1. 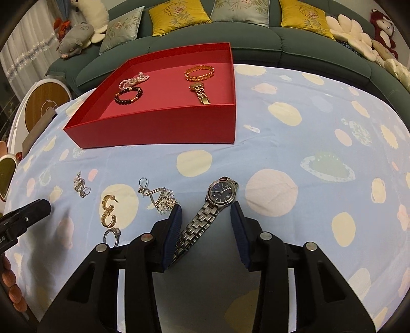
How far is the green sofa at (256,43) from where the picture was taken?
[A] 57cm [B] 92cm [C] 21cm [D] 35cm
A
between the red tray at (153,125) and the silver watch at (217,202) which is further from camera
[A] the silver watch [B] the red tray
B
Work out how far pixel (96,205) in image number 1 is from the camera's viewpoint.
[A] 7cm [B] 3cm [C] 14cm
C
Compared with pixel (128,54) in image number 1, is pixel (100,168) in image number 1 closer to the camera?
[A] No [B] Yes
B
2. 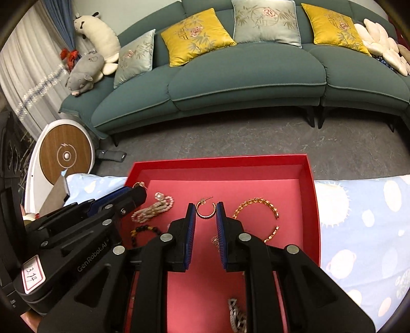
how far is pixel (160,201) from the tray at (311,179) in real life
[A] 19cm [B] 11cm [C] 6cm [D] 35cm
A
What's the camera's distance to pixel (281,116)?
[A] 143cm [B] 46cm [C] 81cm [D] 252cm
C
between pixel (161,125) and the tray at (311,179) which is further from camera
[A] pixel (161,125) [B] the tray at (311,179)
A
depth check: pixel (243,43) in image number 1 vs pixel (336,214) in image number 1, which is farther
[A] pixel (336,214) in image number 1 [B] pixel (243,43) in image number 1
B
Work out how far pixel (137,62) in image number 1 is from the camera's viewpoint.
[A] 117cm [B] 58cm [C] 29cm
C
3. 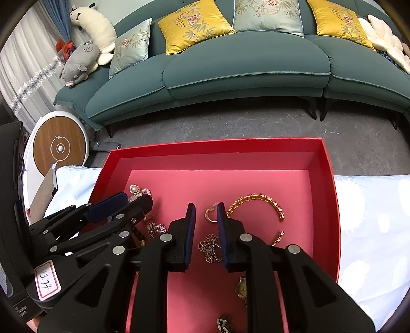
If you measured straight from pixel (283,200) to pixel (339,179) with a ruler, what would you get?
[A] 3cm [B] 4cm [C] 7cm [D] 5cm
C
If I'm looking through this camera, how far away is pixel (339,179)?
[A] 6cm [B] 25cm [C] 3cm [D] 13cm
D
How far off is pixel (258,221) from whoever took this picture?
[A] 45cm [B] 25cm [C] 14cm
C
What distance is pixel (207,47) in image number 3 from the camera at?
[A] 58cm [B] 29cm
A
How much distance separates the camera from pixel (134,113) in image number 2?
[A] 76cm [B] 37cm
A
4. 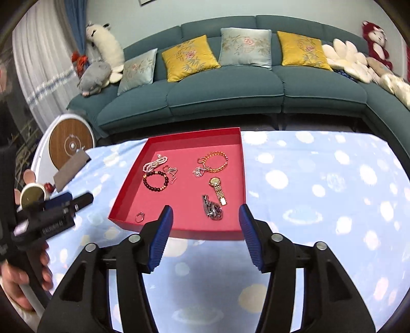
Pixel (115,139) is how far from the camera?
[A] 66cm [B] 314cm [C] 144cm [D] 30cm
C
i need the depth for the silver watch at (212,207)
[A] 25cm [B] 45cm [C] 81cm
A
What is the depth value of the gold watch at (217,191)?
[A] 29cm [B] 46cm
A
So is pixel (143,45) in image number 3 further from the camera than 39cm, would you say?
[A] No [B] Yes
B
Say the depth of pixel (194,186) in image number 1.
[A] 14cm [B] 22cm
A
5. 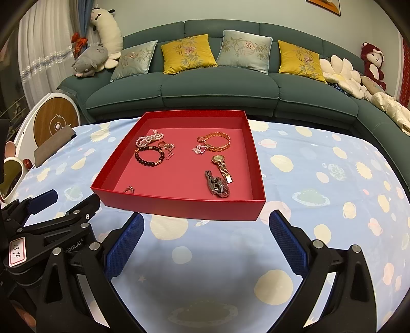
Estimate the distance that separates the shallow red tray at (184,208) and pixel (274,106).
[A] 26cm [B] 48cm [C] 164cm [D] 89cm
D
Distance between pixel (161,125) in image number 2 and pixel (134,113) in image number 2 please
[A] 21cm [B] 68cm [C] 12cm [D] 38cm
D
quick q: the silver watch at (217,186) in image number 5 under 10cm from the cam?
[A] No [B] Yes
A
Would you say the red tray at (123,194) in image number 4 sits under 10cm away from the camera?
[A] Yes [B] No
B
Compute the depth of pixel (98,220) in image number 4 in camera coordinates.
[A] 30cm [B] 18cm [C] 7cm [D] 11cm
A
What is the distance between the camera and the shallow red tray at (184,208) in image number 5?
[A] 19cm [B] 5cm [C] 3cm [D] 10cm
A
